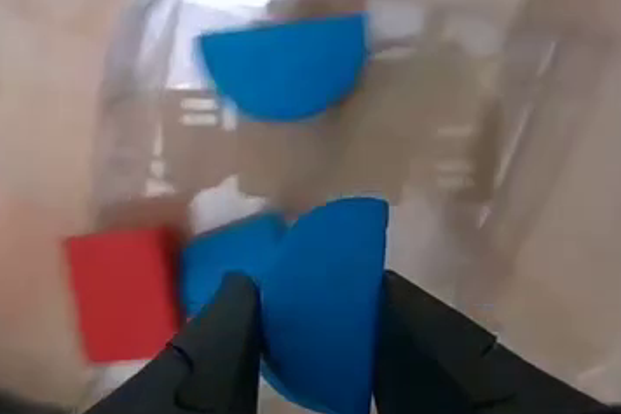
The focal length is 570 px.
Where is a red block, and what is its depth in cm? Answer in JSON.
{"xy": [121, 261], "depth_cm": 15.2}
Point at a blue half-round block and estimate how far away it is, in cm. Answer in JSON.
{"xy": [283, 67], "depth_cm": 14.6}
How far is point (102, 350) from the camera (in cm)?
16.1
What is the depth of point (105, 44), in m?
0.163
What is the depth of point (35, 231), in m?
0.183
